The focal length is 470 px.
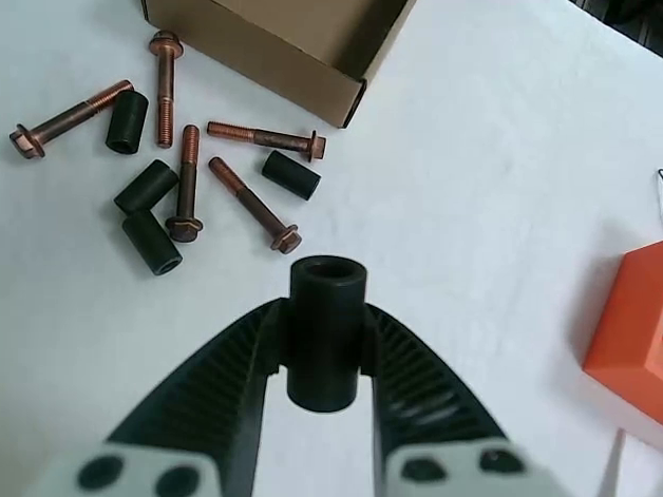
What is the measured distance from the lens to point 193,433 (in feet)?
0.284

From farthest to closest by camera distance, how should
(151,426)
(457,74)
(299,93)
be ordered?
(457,74) > (299,93) > (151,426)

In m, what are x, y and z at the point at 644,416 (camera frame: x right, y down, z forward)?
(0.212, 0.114, 0.318)

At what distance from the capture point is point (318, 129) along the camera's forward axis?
326 millimetres

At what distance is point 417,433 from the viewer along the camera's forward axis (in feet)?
0.285

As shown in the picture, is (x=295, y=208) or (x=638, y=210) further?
(x=638, y=210)

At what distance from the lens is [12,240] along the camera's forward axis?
0.860 ft

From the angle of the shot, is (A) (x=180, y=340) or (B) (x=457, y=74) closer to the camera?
(A) (x=180, y=340)

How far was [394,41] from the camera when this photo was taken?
0.358 meters

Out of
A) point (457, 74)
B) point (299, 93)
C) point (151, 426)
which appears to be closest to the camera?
point (151, 426)

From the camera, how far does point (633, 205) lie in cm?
37.0

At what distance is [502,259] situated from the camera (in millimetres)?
328

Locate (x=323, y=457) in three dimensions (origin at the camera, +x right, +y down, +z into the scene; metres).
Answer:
(-0.004, 0.116, 0.264)

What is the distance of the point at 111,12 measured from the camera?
1.041 ft

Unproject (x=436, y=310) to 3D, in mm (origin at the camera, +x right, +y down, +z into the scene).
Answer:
(68, 40, 306)

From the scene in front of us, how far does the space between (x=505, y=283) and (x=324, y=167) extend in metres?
0.146

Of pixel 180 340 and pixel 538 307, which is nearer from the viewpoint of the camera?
pixel 180 340

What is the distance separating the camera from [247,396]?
0.099m

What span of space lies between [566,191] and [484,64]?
119 mm

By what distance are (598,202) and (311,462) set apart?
28.2 cm

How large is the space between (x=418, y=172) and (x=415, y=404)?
10.13 inches

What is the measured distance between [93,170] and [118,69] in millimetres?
72

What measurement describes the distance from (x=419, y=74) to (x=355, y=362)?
283mm
